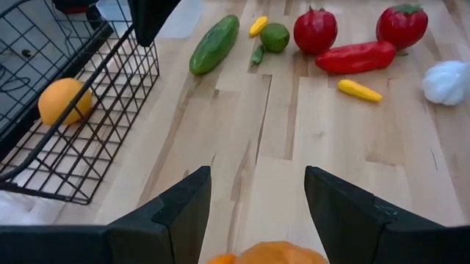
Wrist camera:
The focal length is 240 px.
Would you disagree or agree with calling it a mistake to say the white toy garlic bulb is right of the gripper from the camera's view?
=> disagree
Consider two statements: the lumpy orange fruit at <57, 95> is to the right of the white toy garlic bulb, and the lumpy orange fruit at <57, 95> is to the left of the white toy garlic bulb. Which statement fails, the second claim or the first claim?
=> the first claim
